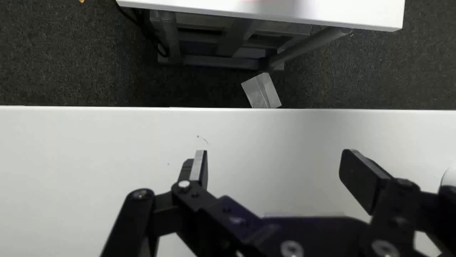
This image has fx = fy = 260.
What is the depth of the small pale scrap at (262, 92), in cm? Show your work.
Actual span ≈ 14.6 cm
Endpoints: (248, 99), (274, 88)
Span in pixels = √((274 - 248)² + (99 - 88)²) = 28 px
Depth = focal length · actual span / span in pixels = 260 · 14.6 / 28 = 135.6 cm
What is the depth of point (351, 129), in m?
0.371
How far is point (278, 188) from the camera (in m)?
0.360
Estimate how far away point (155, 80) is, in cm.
122.3
